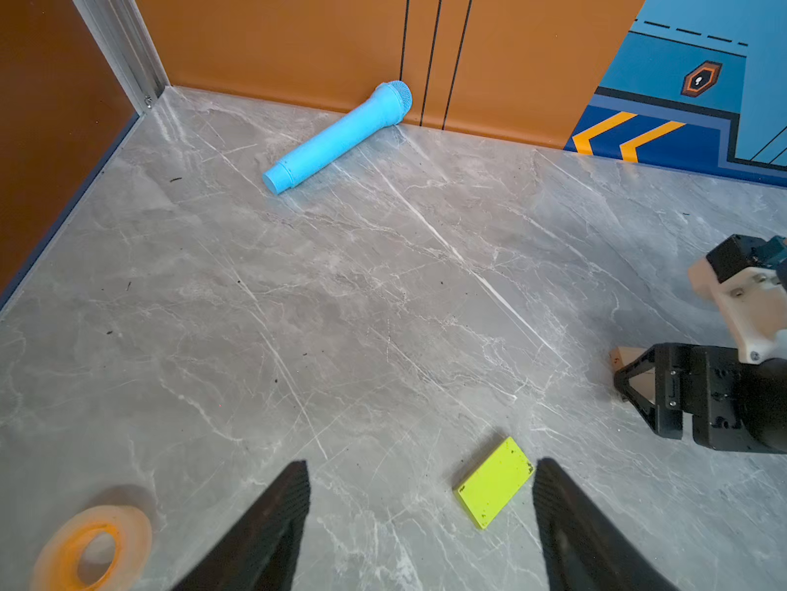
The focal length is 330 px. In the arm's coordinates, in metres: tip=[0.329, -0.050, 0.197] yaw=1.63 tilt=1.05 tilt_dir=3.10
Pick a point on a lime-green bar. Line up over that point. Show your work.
Lime-green bar: at (494, 480)
Spot straight below the gripper: (377, 507)
Gap right in the image ≈ 0.087 m
Gap up in the image ≈ 0.015 m
Image right, in the arm's axes = (cos(yaw), sin(yaw)) = (cos(1.63), sin(1.63)) = (-0.059, 0.998)
Image up, in the arm's axes = (-sin(yaw), cos(yaw)) = (-0.998, -0.059)
Move = gap right * image right + gap up * image up = 0.087 * (-0.059, 0.998) + 0.015 * (-0.998, -0.059) = (-0.020, 0.086) m
New position = tip + move = (0.329, -0.050) + (-0.020, 0.086) = (0.309, 0.036) m
Length of the move = sqrt((-0.020)^2 + 0.086^2) = 0.088 m
Lined up to begin with (within 0.02 m)? 0.088 >= 0.02, so no
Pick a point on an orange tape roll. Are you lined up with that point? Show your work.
Orange tape roll: at (91, 553)
Spot straight below the gripper: (377, 507)
Gap right in the image ≈ -0.180 m
Gap up in the image ≈ -0.022 m
Image right, in the arm's axes = (cos(yaw), sin(yaw)) = (cos(1.63), sin(1.63)) = (-0.059, 0.998)
Image up, in the arm's axes = (-sin(yaw), cos(yaw)) = (-0.998, -0.059)
Move = gap right * image right + gap up * image up = -0.180 * (-0.059, 0.998) + (-0.022) * (-0.998, -0.059) = (0.033, -0.178) m
New position = tip + move = (0.329, -0.050) + (0.033, -0.178) = (0.362, -0.228) m
Length of the move = sqrt(0.033^2 + (-0.178)^2) = 0.181 m
Lined up (within 0.02 m)? 0.181 >= 0.02, so no
